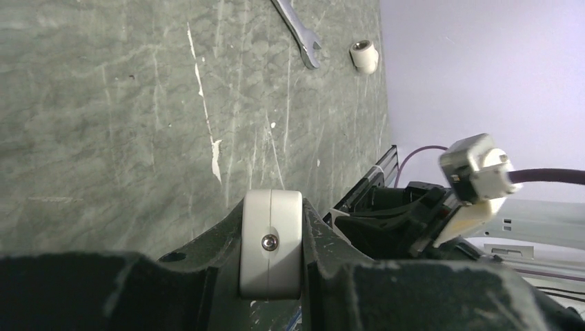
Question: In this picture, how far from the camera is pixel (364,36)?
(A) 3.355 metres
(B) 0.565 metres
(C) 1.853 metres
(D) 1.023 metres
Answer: B

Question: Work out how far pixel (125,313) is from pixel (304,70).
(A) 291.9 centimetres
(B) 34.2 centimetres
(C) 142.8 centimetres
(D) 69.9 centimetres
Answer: B

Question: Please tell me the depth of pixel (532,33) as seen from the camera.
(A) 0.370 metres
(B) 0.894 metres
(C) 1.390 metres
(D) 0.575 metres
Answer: D

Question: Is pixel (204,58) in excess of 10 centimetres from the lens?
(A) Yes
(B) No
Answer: A

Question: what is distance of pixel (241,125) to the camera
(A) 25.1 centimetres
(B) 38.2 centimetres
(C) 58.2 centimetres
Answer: A

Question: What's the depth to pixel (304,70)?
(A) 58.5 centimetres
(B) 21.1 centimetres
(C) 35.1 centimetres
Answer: C

